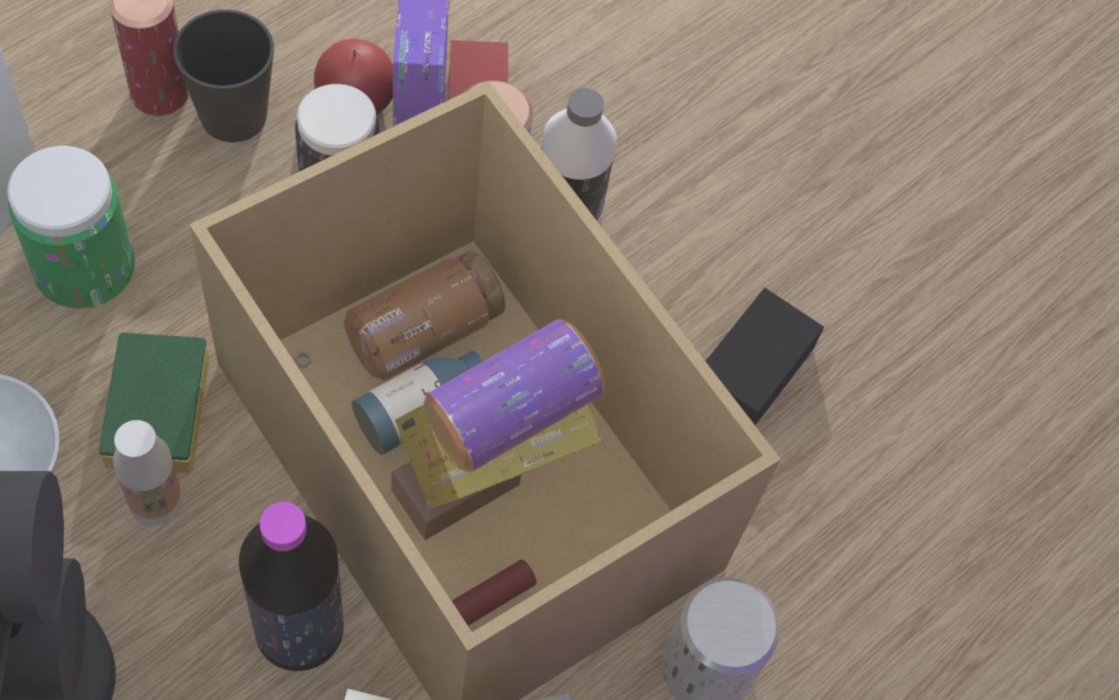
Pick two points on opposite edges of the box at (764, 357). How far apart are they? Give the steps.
Actual size ≈ 6.5 cm
Edges: (730, 331), (791, 377)
Size in the image = √((791 − 730)² + (377 − 331)²) = 76 px
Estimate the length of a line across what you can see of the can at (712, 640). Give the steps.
Actual size ≈ 7.1 cm
Edges: (676, 623), (765, 665)
Size in the image = √((765 − 676)² + (665 − 623)²) = 98 px
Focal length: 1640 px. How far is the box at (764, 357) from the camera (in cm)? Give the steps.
Distance = focal length × actual size / size in the image = 1640 × 6.5 / 76 = 140.3 cm
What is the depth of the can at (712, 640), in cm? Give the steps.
Distance = focal length × actual size / size in the image = 1640 × 7.1 / 98 = 118.8 cm
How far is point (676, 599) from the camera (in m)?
1.324
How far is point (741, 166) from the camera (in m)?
1.536
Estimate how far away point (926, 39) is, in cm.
162.8
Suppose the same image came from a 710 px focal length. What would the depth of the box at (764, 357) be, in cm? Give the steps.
Distance = focal length × actual size / size in the image = 710 × 6.5 / 76 = 60.7 cm
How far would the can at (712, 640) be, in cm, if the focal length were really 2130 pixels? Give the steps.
Distance = focal length × actual size / size in the image = 2130 × 7.1 / 98 = 154.3 cm
